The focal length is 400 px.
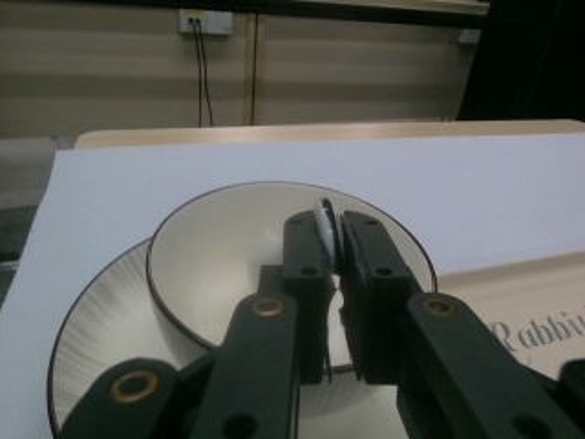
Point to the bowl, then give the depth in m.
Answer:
(216, 266), 0.197 m

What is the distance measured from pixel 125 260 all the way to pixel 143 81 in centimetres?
123.7

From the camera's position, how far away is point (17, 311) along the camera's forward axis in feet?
0.707

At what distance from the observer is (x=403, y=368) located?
77 mm

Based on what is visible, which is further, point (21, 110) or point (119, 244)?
point (21, 110)

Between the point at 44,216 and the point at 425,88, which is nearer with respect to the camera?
the point at 44,216

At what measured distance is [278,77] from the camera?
1.466m

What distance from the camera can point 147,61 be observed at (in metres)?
1.254

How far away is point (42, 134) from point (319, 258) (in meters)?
1.467

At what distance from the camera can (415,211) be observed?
0.339 m

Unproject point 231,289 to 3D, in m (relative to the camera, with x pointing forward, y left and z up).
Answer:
(0.203, 0.031, -0.036)

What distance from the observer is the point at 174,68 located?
4.240ft

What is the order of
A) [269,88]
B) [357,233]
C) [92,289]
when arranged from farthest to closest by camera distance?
1. [269,88]
2. [92,289]
3. [357,233]

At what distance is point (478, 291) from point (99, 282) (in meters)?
0.225

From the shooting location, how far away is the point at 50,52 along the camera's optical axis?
115.7 cm

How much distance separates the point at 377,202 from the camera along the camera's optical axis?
345 millimetres

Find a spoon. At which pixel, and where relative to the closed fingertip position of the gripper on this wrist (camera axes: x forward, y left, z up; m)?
[324,222], offset (-0.008, 0.001, 0.007)

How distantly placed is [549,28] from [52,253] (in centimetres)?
153.4

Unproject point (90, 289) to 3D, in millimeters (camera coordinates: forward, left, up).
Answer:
(189, 97, -34)
